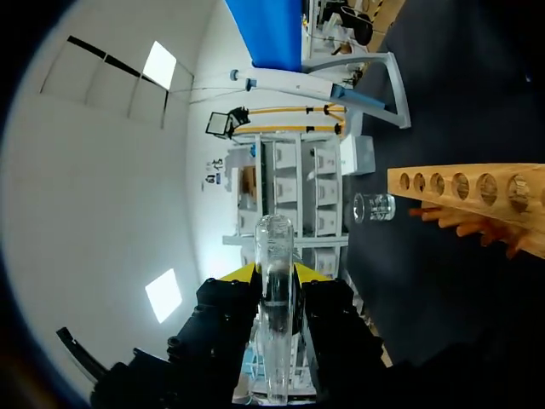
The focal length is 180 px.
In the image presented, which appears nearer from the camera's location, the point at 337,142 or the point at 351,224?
the point at 351,224

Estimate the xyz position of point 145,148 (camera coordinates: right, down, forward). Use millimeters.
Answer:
(-1523, -584, 1629)

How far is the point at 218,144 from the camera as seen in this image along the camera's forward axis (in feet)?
7.897

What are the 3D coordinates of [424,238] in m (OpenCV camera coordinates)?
(0.244, 0.065, 0.216)

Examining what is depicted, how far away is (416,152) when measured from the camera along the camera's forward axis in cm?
23.3

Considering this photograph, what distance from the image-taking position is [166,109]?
1.900 m

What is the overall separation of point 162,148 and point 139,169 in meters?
0.495

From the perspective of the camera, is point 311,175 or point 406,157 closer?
point 406,157

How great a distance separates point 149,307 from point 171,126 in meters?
2.399

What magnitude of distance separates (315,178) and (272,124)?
1.008 meters

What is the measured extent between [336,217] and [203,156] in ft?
6.543

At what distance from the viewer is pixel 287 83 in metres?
0.202

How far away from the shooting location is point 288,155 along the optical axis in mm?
1810

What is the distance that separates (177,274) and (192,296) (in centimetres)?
60.6

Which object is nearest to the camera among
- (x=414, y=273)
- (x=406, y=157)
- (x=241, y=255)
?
(x=414, y=273)

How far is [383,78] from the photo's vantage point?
286 mm

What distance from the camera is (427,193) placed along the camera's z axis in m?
0.129

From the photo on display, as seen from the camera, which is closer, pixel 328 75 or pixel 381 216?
pixel 381 216

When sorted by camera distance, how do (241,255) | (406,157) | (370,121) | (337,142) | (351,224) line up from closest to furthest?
(406,157), (370,121), (351,224), (337,142), (241,255)

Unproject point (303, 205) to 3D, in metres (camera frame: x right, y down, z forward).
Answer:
(0.335, 0.083, 2.177)

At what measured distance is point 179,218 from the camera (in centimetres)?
235.1

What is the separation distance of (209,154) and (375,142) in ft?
7.962

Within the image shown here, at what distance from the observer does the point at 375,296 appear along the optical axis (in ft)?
1.232
